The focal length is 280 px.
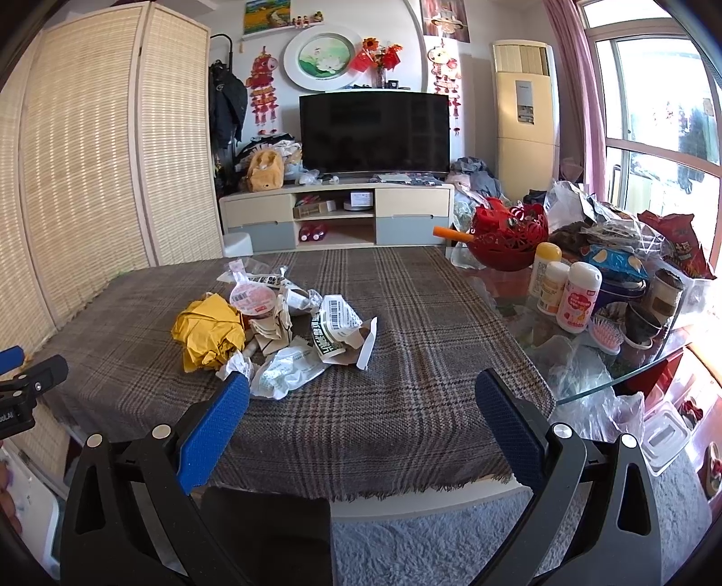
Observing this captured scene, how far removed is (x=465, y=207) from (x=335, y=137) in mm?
1023

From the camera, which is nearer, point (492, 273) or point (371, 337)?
point (371, 337)

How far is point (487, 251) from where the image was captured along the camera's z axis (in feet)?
1.76

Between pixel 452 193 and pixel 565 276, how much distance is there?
136.9 centimetres

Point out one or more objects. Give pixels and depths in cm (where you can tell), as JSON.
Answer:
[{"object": "clear lidded cup", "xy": [252, 297]}, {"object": "glass side table", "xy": [586, 387]}, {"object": "red basket", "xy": [509, 239], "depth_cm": 48.8}, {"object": "barcoded cup", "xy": [334, 328], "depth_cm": 35.1}, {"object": "white wrapper", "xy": [289, 373], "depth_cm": 29.0}, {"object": "yellow paper", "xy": [207, 333], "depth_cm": 27.1}]

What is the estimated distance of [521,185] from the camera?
1.59 m

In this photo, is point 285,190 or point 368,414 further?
point 285,190

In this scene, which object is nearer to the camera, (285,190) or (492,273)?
(492,273)

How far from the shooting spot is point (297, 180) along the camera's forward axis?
62.99 inches

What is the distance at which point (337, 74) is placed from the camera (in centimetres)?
162.2

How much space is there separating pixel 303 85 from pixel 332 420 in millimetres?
2269

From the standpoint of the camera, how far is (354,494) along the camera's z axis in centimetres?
30.1

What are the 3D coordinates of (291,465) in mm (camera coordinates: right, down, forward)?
(-75, 186, 259)

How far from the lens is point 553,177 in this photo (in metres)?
1.43

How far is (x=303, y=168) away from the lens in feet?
5.88

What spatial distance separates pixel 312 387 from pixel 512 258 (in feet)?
1.52

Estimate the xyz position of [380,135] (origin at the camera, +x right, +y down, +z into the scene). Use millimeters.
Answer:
(145, -1148, 1731)

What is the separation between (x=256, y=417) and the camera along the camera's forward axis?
0.25 metres
